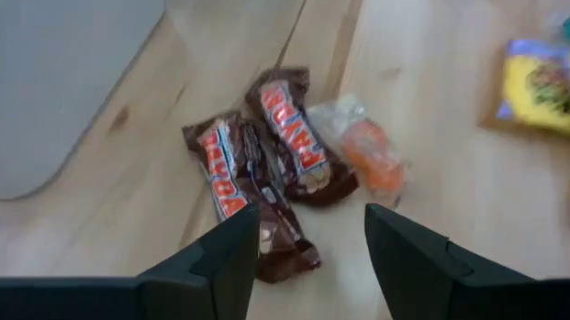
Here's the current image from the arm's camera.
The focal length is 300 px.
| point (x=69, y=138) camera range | 17.0 cm |
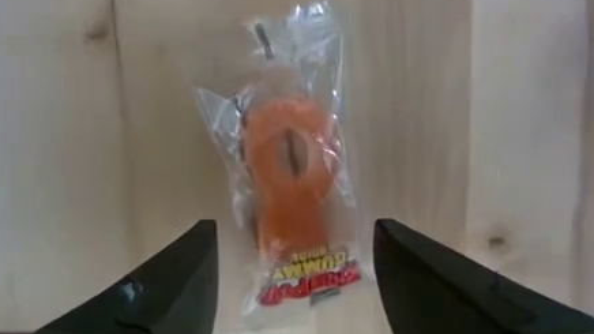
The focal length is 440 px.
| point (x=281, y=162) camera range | 11.0 cm |
